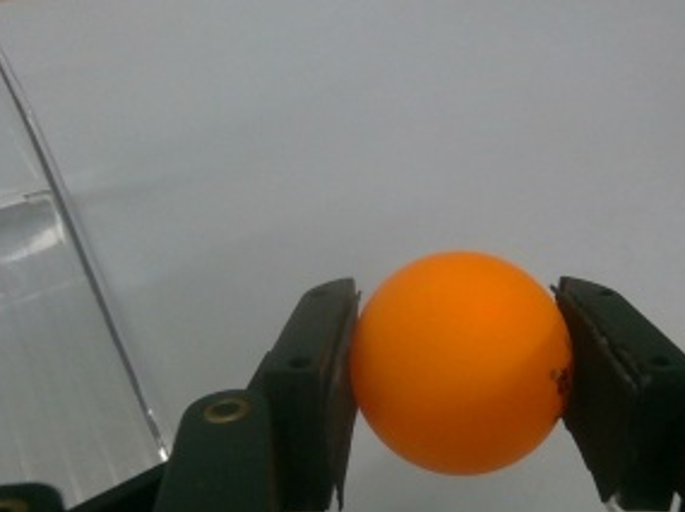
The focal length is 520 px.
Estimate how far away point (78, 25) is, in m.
0.241
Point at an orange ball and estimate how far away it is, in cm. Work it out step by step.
Pixel: (460, 352)
Opposite edges: (461, 253), (461, 472)
Apparent span = 472 - 253 = 219 px
Physical span ≈ 3.6 cm
Distance = focal length * physical span / apparent span = 520 * 3.6 / 219 = 8.5 cm
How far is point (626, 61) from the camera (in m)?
0.332
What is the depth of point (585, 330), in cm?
8.3
